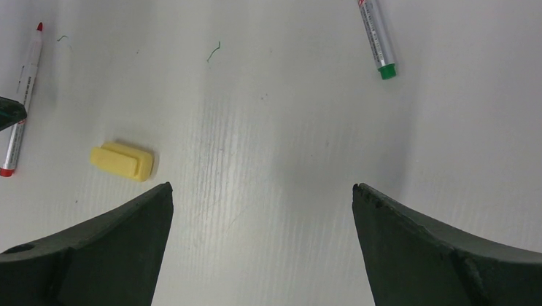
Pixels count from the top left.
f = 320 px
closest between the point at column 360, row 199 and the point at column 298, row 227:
The point at column 360, row 199.
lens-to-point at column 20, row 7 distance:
10.3 inches.
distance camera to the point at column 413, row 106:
8.0 inches.
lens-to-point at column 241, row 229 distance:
9.2 inches.
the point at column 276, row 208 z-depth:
8.9 inches.
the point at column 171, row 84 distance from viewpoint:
9.4 inches.
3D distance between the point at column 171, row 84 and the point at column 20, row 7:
6.2 inches.
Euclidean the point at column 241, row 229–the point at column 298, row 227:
1.7 inches.
